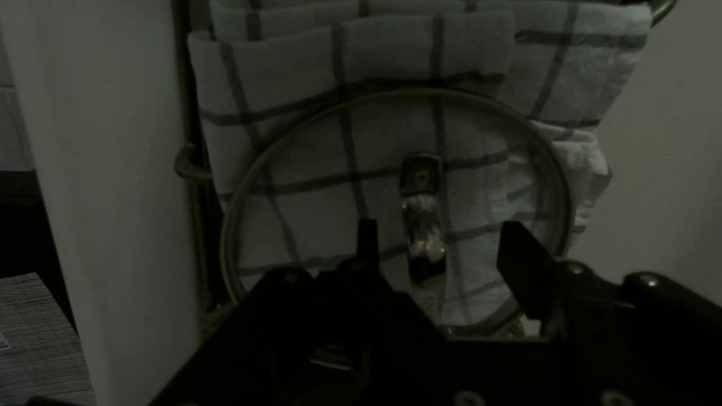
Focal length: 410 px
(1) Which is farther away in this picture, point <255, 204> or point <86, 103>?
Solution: Point <86, 103>.
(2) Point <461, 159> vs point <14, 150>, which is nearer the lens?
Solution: Point <461, 159>.
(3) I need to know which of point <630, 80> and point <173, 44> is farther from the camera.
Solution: Point <630, 80>.
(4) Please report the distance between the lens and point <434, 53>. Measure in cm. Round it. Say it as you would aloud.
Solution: Fifteen centimetres.
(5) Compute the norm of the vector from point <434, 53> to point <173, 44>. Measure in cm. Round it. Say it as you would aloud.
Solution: Thirteen centimetres.
